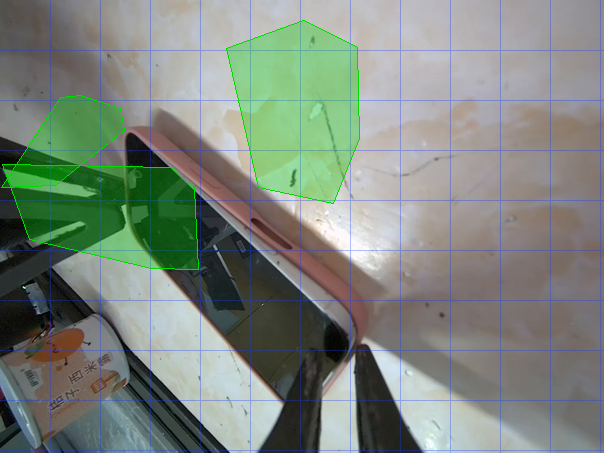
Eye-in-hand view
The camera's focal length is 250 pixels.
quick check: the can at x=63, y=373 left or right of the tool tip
Left
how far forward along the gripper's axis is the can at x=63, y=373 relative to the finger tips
2.7 inches
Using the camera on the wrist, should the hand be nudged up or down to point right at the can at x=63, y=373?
Down
